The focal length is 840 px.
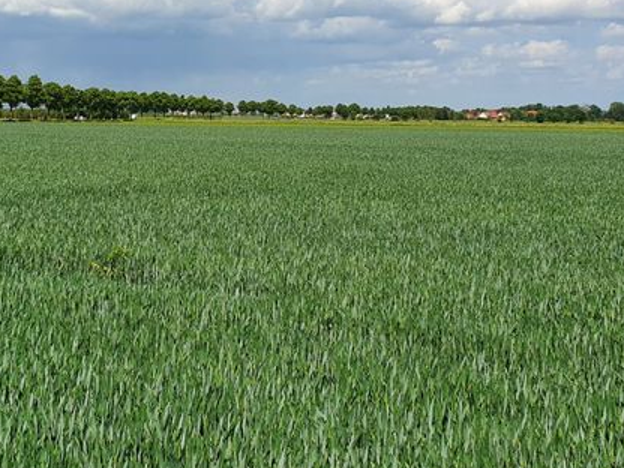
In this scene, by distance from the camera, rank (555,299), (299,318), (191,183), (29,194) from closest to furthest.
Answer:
(299,318) < (555,299) < (29,194) < (191,183)

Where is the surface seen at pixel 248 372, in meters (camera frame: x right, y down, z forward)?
(-0.55, 1.14, 7.26)

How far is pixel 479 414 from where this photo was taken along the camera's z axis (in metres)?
6.62

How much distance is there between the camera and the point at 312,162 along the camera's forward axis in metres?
43.9

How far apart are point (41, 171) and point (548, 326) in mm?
25240

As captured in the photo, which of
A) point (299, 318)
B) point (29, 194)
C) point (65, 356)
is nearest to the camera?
point (65, 356)

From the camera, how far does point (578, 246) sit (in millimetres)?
17083

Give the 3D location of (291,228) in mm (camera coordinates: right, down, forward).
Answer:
(-454, -132, 17755)

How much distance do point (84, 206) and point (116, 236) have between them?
18.3 ft

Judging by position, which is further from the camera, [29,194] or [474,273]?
[29,194]

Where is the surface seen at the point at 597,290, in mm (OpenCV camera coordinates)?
(3901, 719, 12497)

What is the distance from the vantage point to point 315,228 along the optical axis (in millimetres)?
17880

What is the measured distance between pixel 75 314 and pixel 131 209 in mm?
11361

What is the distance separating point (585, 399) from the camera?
23.9 feet

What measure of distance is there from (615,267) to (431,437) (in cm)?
982

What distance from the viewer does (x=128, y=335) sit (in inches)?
329

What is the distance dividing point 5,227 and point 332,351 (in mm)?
10154

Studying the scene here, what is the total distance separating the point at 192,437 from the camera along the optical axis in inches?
215

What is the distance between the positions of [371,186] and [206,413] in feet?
77.3

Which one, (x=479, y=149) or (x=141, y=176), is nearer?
(x=141, y=176)

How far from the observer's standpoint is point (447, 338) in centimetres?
918

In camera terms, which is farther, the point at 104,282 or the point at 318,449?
the point at 104,282

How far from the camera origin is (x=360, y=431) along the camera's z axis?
6.05 metres
